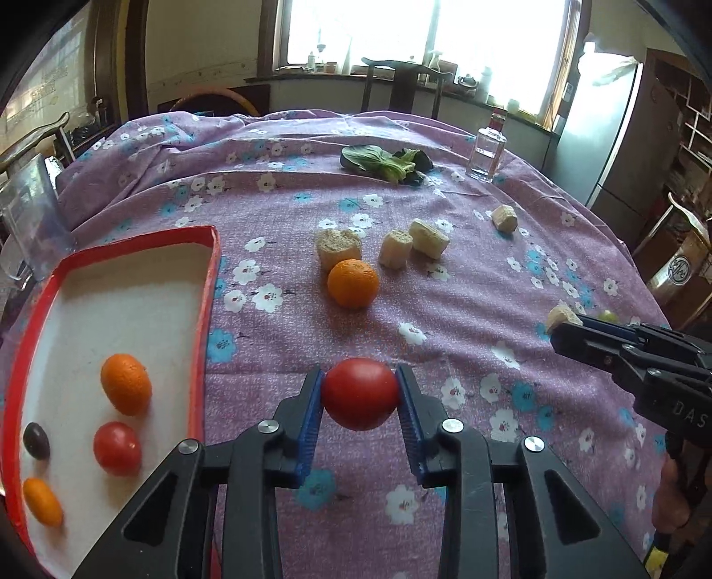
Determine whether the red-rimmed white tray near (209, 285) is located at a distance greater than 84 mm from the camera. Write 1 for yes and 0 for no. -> 1
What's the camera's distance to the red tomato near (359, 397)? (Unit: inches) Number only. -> 4.0
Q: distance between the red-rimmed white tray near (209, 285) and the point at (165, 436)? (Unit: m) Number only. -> 0.099
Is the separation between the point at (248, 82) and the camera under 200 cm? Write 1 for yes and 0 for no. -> 1
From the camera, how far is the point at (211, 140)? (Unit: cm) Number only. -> 39.8
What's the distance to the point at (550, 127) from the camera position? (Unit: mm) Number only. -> 1165
